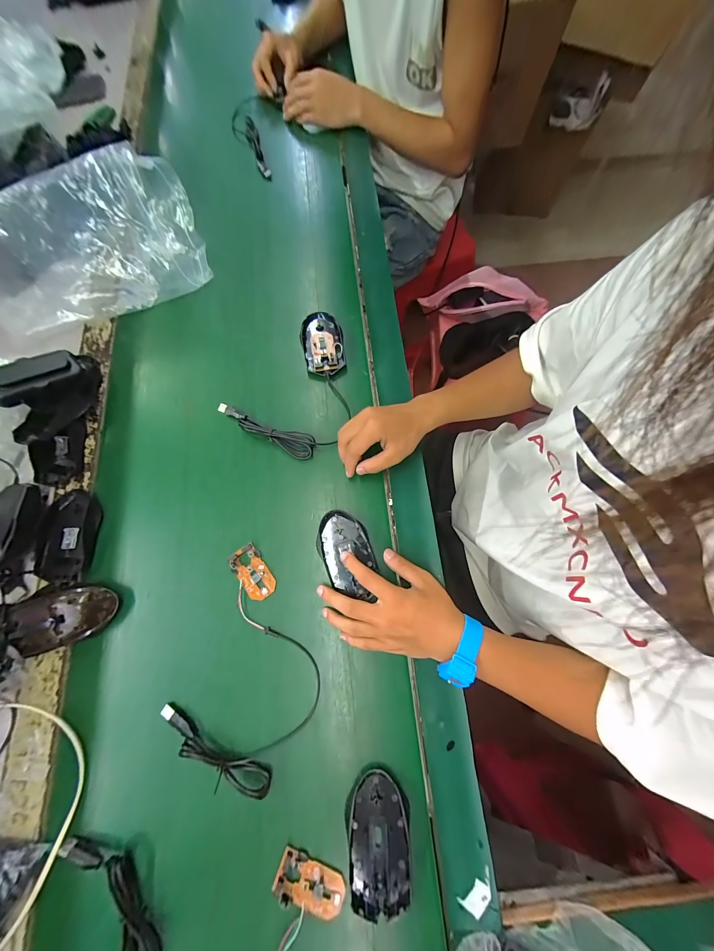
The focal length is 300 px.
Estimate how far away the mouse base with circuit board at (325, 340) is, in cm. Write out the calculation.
Opposite edges: (316, 312), (329, 376)
Actual size ≈ 10.2 cm
Size in pixels = sqrt((329 - 316)^2 + (376 - 312)^2) = 65 px
Distance from the camera = focal length * actual size / size in pixels = 300 * 10.2 / 65 = 47.1 cm
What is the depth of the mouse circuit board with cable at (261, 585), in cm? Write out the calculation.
Opposite edges: (266, 562), (179, 756)
Actual size ≈ 24.7 cm
Size in pixels = sqrt((266 - 179)^2 + (756 - 562)^2) = 213 px
Distance from the camera = focal length * actual size / size in pixels = 300 * 24.7 / 213 = 34.8 cm
